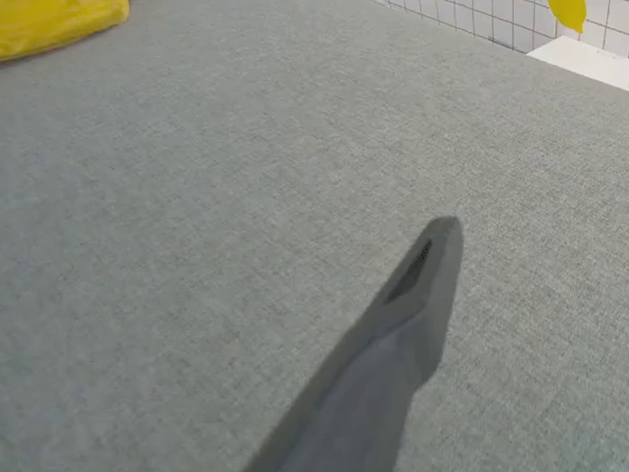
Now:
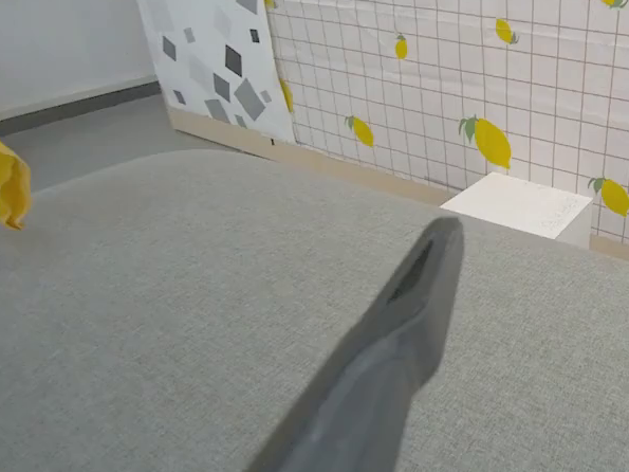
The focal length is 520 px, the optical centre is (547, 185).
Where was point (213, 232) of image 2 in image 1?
[218, 35]
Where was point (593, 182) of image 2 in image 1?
out of view
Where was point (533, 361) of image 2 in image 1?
[586, 222]
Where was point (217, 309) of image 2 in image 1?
[199, 115]
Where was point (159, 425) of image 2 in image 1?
[93, 238]
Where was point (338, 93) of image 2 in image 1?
out of view
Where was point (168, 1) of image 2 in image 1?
out of view
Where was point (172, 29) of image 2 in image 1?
out of view
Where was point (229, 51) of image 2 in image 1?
out of view
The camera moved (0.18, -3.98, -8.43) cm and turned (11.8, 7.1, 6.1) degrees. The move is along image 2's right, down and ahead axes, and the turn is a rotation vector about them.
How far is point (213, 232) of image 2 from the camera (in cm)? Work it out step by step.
In image 1: (218, 35)
Lens distortion: small
Corrected for the turn = (218, 35) rotated by (-11.8, -7.1, -6.1) degrees = (123, 178)
Parallax in x = 123 − 213 = -90 px
Pixels from centre = 123 − 547 = -424 px
Depth = (focal length × move right − pixels from centre × move ahead) / parallax = (520 × 0.18 − (-424) × (-8.43)) / (-90) = (93.6 − 3574.32) / (-90) = -3480.72 / (-90) = 38.7 cm
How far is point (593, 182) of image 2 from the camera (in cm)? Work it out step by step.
In image 1: out of view, so can't triangulate
Depth ≈ 92.0 cm
